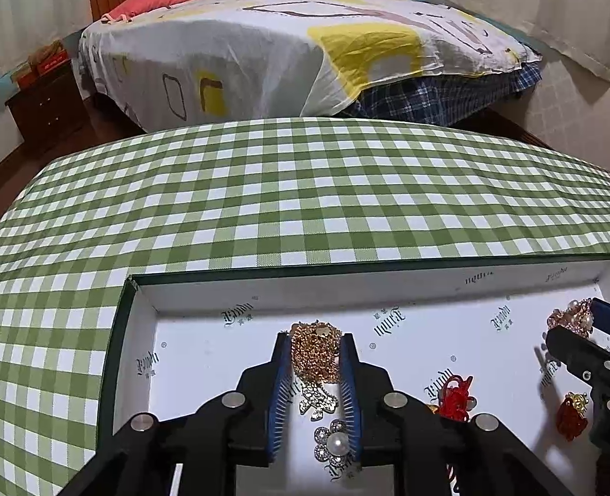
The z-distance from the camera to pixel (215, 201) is 22.5 cm.
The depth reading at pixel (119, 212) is 22.3 cm.
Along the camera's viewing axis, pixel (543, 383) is 11.7 cm out.
